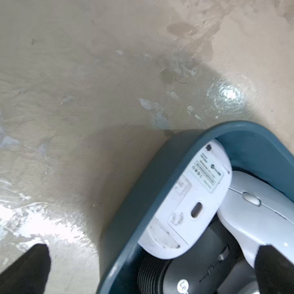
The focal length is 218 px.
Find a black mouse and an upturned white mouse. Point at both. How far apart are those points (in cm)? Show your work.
Black mouse: pixel (187, 282), depth ≈ 17.0 cm
Upturned white mouse: pixel (191, 199), depth ≈ 16.2 cm
Offset across the image ≈ 6.3 cm
Depth offset = 17.0 − 16.2 = 0.8 cm
Total distance = √(offset across the image² + depth offset²) = √(6.3² + 0.8²) = 6.4 cm
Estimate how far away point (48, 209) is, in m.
0.16
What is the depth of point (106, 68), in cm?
16.4
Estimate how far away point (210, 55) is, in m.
0.19
